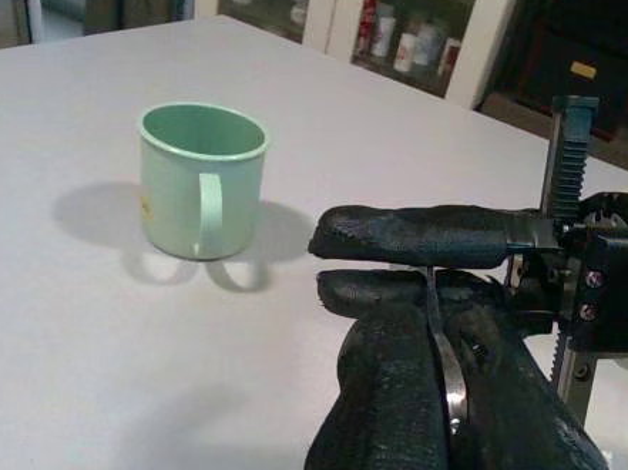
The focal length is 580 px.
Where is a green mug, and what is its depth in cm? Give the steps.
Position in the image: (184, 224)
Opposite edges: (203, 104), (203, 259)
Span in the image = 259 − 104 = 155 px
Real span ≈ 10.7 cm
Distance from the camera = focal length × real span / span in the image = 580 × 10.7 / 155 = 40.0 cm
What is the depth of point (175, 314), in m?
0.351
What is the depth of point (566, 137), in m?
0.168
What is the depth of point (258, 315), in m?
0.369
